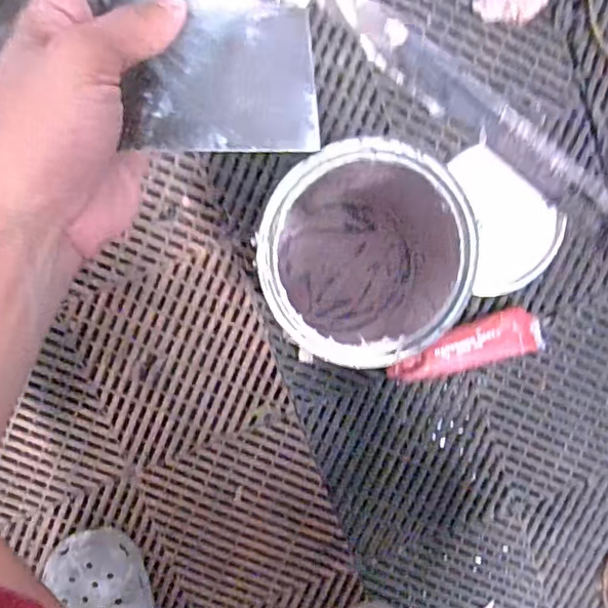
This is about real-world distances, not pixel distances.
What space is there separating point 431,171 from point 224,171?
264 millimetres

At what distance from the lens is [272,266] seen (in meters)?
0.45

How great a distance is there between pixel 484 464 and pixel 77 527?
478 mm

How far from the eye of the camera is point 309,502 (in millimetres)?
642

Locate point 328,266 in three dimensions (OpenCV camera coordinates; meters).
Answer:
(0.026, -0.034, 0.651)

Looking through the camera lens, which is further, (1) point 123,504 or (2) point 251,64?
(1) point 123,504

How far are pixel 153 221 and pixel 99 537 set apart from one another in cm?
34.5

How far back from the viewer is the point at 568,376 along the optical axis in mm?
674

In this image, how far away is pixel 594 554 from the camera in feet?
2.17

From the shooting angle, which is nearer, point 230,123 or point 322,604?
point 230,123

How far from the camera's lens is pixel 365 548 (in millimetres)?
649

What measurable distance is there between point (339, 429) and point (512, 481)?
0.21 metres

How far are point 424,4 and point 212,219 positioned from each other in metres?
0.30

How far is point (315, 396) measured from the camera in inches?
25.58

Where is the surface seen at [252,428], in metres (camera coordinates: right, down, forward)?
(-0.059, 0.145, 0.642)

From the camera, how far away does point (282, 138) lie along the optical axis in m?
0.27

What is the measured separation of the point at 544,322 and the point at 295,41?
1.640ft

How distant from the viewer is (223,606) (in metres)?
0.63

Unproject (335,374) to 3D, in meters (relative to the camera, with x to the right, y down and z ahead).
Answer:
(0.035, 0.085, 0.653)

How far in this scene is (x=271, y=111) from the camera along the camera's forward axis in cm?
27.2

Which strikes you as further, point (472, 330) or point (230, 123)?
point (472, 330)
